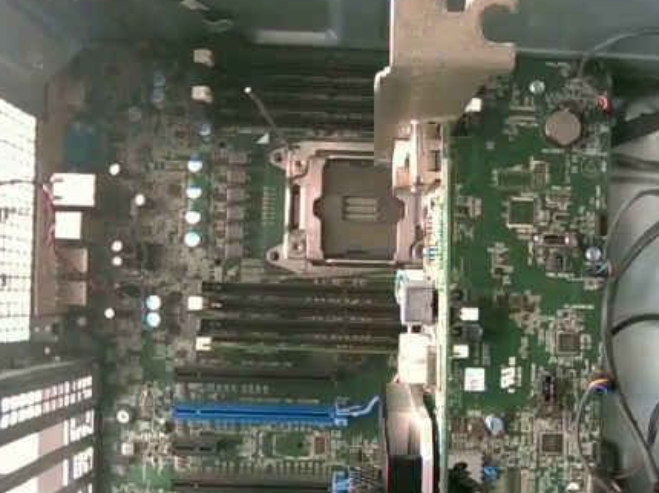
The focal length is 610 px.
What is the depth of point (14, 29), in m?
0.247
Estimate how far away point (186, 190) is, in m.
0.339
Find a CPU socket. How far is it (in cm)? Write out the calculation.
Pixel: (347, 222)
Opposite edges: (344, 275), (348, 143)
Apparent size = √((348 − 344)² + (275 − 143)²) = 132 px
Real size ≈ 7.5 cm
Distance from the camera = focal length × real size / apparent size = 610 × 7.5 / 132 = 34.7 cm
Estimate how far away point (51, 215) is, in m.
0.309
